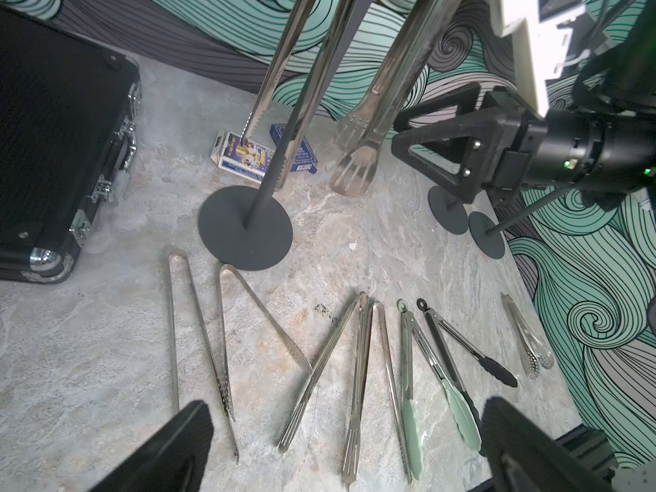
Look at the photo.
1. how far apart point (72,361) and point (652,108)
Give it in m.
About 0.561 meters
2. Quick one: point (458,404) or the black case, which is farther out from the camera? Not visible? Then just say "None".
Point (458,404)
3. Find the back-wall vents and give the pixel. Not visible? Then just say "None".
None
